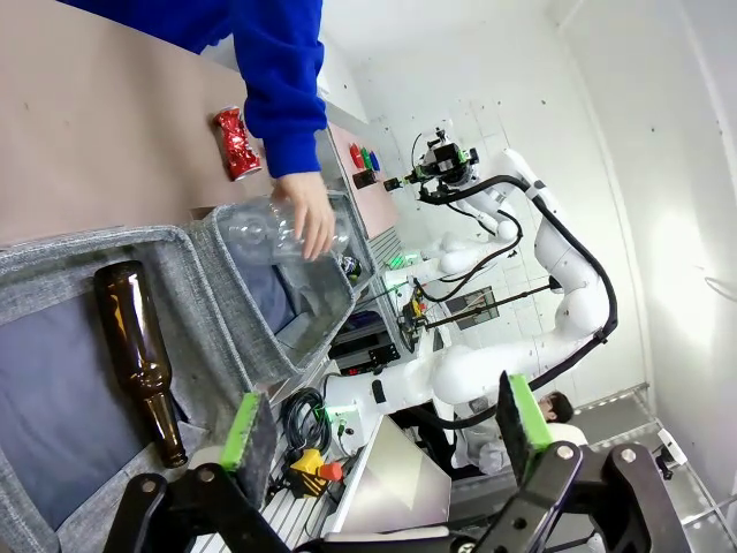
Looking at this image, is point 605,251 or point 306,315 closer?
point 306,315

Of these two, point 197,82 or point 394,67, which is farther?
point 394,67

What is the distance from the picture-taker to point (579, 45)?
2476 mm

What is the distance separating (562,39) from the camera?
271.7 cm

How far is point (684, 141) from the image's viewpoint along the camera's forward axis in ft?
5.705

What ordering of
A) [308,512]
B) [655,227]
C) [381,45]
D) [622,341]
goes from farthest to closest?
[622,341] → [381,45] → [655,227] → [308,512]

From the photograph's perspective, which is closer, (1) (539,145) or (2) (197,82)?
(2) (197,82)

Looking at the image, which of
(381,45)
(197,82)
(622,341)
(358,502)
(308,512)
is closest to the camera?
(197,82)

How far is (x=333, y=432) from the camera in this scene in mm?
954

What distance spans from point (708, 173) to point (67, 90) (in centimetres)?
250.8

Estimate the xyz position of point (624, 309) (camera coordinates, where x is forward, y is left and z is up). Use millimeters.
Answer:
(3260, -2309, -241)

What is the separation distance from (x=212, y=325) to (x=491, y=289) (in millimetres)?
3085

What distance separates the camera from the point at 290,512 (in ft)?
2.361

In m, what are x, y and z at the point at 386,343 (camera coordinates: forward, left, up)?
(2.136, -0.089, -0.317)

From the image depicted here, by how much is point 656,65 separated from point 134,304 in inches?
100.86

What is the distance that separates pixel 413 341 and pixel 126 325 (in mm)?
1964

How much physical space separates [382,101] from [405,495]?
3.028 m

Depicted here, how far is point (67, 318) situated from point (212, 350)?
0.156 meters

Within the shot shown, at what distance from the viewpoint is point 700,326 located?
85.11 inches

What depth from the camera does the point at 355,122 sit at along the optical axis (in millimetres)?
2673

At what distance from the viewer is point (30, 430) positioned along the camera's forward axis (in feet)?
0.739

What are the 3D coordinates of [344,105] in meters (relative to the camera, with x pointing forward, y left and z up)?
(2.252, 0.140, 1.024)

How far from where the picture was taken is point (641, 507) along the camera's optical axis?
6.9 centimetres
